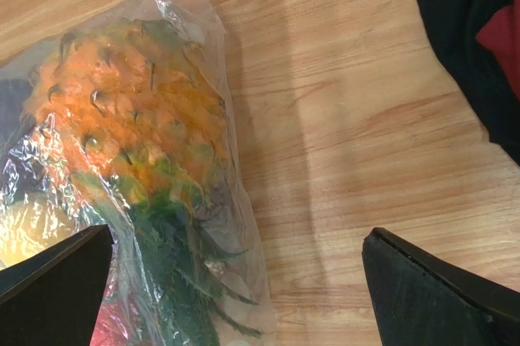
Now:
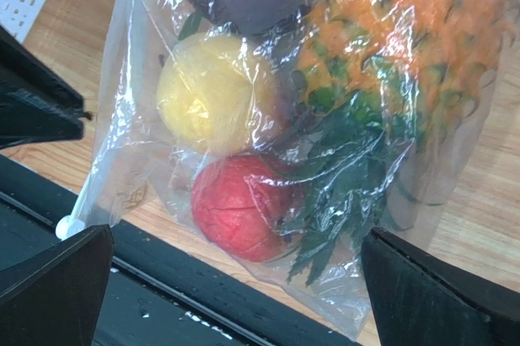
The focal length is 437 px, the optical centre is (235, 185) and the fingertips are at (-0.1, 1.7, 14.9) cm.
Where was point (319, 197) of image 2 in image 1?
[150, 296]
